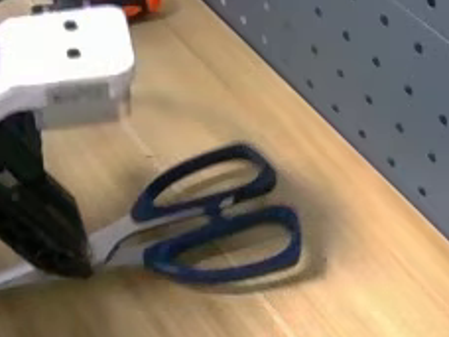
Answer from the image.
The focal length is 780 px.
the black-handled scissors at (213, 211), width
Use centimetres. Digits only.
8.8
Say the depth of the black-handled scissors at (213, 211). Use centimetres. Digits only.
41.1
